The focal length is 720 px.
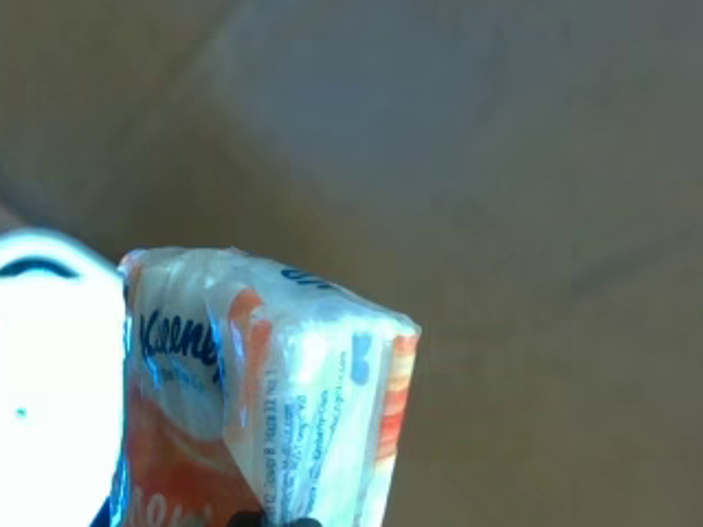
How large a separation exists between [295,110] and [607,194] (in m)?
0.102

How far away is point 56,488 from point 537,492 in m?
0.203

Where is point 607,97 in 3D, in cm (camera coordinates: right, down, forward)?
(7.0, -4.6, 20.6)

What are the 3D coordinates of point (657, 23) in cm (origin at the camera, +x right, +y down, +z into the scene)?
(7.7, -6.1, 19.1)

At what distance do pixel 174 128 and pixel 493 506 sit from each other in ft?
0.709

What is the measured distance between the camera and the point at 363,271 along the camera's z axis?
0.888 feet

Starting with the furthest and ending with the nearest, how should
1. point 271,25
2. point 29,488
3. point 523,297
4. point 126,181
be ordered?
point 126,181 > point 523,297 > point 271,25 > point 29,488

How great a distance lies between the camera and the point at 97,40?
0.821 feet

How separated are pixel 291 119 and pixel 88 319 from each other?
0.308ft

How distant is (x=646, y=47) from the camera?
19.5cm

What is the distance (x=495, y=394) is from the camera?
28.5 centimetres

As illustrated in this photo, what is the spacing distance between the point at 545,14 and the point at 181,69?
12.0 cm

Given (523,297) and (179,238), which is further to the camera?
(179,238)

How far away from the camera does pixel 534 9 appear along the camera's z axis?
19.9 centimetres

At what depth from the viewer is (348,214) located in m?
0.257

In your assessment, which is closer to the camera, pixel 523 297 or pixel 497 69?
pixel 497 69

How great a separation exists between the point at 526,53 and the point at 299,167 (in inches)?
3.35

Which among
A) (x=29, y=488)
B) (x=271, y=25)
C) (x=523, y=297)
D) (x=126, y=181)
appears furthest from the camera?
(x=126, y=181)

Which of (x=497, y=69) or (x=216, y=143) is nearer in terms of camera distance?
(x=497, y=69)

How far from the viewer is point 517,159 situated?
225 mm

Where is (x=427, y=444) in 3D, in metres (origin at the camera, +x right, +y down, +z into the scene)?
(0.033, 0.080, 0.316)

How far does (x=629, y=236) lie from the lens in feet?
0.748

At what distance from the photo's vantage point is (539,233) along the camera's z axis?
237 mm
